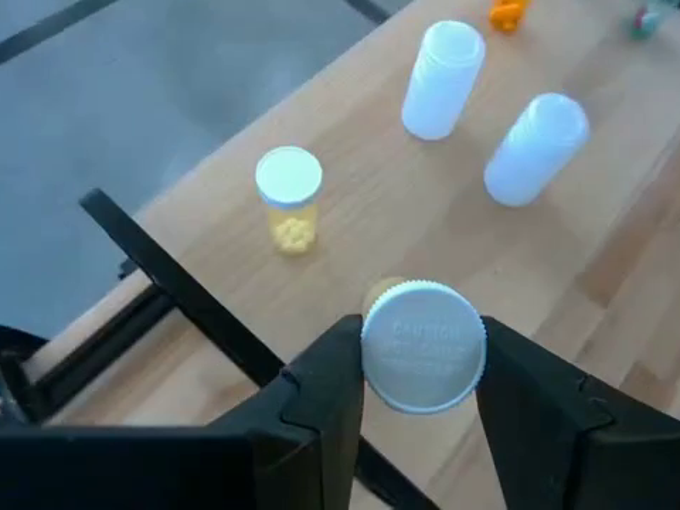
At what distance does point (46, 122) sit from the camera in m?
1.403

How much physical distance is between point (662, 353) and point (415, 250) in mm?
295

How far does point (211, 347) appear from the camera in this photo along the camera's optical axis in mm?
366

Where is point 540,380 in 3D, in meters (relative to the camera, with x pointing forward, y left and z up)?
(0.069, -0.032, -0.020)

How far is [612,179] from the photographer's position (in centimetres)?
26.8

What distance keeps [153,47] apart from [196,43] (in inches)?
5.16

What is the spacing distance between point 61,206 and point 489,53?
51.73 inches

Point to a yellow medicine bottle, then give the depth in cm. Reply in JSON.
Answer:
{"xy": [421, 344], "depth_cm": 9.2}

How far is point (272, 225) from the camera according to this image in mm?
218

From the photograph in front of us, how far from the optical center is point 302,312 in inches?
9.04

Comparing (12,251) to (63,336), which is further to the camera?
(12,251)

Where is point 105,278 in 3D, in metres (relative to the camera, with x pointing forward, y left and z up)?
(1.235, 0.597, -0.060)

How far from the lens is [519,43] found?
30.6 centimetres

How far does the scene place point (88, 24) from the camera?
1548 millimetres

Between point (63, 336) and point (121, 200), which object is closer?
point (63, 336)

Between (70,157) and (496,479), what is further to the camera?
(70,157)

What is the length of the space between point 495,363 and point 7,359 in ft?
1.162

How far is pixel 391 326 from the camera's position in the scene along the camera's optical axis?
0.093m
